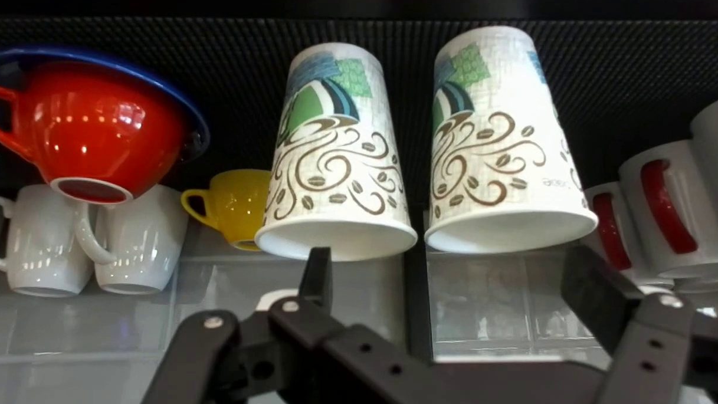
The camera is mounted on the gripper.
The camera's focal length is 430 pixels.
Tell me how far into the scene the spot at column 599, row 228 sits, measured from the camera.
Roughly 428 millimetres.
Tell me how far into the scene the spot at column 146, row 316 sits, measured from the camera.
Roughly 468 millimetres.
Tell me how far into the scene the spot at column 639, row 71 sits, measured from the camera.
Roughly 276 millimetres.
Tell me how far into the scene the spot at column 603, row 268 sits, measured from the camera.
Roughly 133 millimetres.
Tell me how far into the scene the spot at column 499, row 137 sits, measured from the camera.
Roughly 206 millimetres.
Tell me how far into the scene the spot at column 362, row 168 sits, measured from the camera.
Roughly 212 millimetres.
